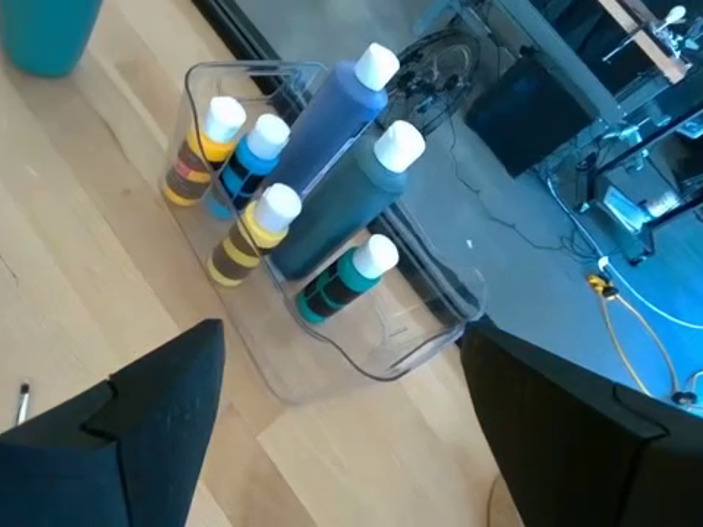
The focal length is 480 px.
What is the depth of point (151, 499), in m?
0.068
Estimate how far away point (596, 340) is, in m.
2.248
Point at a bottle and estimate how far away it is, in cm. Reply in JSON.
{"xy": [362, 185], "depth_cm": 32.5}
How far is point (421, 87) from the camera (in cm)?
181.3
